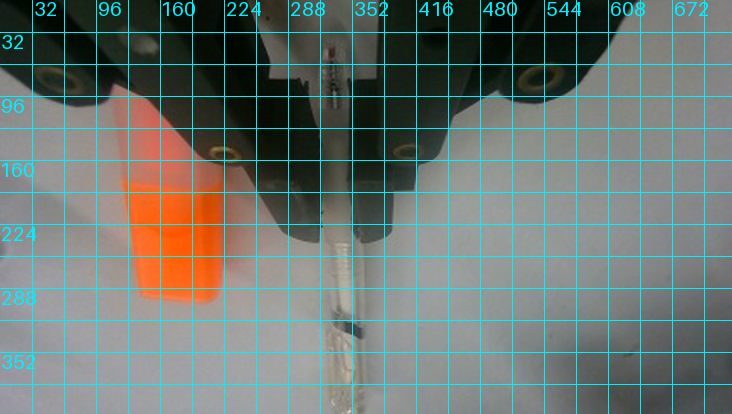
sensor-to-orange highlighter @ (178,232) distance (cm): 10.3
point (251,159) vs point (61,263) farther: point (61,263)
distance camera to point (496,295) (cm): 13.8
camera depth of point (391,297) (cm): 13.7
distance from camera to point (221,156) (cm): 7.5
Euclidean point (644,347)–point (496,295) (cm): 7.4
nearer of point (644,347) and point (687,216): point (687,216)
